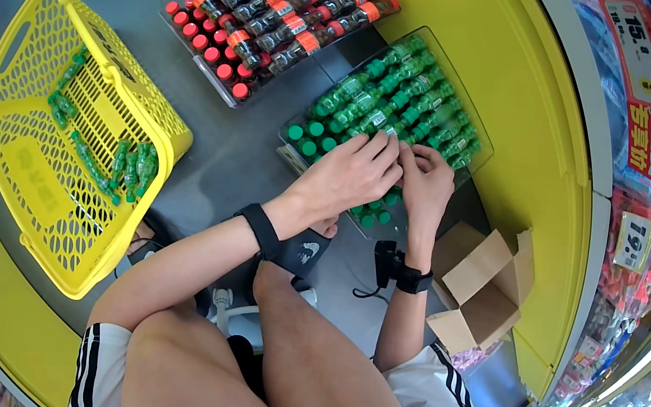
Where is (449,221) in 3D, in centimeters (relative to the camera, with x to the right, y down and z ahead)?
(31.6, 4.1, 60.6)

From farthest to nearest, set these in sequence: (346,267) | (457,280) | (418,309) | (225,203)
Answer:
(346,267)
(225,203)
(457,280)
(418,309)

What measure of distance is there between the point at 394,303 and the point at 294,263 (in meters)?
0.194

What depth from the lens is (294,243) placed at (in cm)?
46.0

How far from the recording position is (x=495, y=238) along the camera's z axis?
426mm

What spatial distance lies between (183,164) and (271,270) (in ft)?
0.882

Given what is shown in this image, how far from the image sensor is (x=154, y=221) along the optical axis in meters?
0.447

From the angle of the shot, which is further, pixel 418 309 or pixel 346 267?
pixel 346 267

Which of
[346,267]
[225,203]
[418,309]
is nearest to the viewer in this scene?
[418,309]

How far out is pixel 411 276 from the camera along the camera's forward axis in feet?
1.068

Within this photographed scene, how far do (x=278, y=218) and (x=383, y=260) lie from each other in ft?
0.569

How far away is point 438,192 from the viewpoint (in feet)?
1.064

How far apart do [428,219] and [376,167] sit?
97mm

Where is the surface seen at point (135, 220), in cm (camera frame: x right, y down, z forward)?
(-20.3, 1.4, 22.3)

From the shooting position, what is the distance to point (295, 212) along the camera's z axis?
0.984 ft

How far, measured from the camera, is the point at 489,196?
511 millimetres

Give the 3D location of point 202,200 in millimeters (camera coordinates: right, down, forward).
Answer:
(-245, -9, 477)

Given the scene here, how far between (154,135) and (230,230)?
128 mm

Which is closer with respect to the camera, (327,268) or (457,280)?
(457,280)

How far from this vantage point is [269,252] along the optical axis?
284mm

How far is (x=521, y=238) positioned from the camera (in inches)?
15.80

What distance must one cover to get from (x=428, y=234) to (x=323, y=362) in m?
0.209

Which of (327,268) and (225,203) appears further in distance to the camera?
(327,268)
